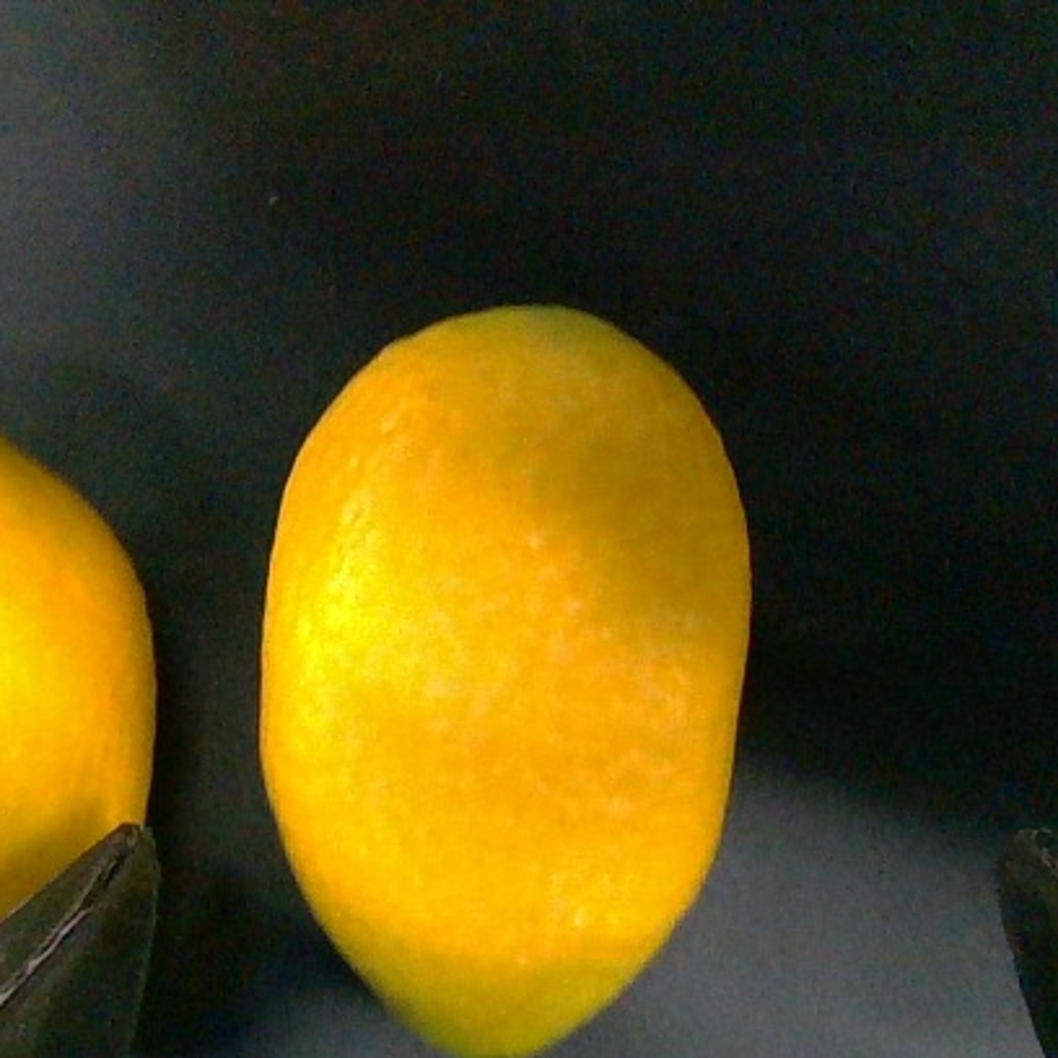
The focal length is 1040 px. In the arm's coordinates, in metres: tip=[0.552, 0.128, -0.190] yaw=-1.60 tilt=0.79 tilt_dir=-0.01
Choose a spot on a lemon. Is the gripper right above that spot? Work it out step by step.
Lemon: pixel (506, 675)
Going straight down, the gripper lands at: (564, 866)
Gap right in the picture ≈ -0.005 m
Gap up in the picture ≈ 0.016 m
Picture right, in the arm's axes = (cos(yaw), sin(yaw)) = (cos(-1.60), sin(-1.60)) = (-0.029, -1.000)
Picture up, in the arm's axes = (-sin(yaw), cos(yaw)) = (1.000, -0.029)
Move = gap right × picture right + gap up × picture up = -0.005 × (-0.029, -1.000) + 0.016 × (1.000, -0.029) = (0.016, 0.005) m
New position = tip + move = (0.552, 0.128) + (0.016, 0.005) = (0.568, 0.133) m
Length of the move = √(0.016² + 0.005²) = 0.017 m
Lined up (within 0.02 m)? 0.017 < 0.02, so yes
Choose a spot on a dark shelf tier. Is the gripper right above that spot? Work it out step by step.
Dark shelf tier: pixel (952, 312)
Going straight down, the gripper lands at: (564, 866)
Gap right in the picture ≈ 0.058 m
Gap up in the picture ≈ 0.079 m
Picture right, in the arm's axes = (cos(yaw), sin(yaw)) = (cos(-1.60), sin(-1.60)) = (-0.029, -1.000)
Picture up, in the arm's axes = (-sin(yaw), cos(yaw)) = (1.000, -0.029)
Move = gap right × picture right + gap up × picture up = 0.058 × (-0.029, -1.000) + 0.079 × (1.000, -0.029) = (0.077, -0.060) m
New position = tip + move = (0.552, 0.128) + (0.077, -0.060) = (0.629, 0.068) m
Length of the move = √(0.077² + (-0.060)²) = 0.098 m
Lined up (within 0.02 m)? 0.098 ≥ 0.02, so no
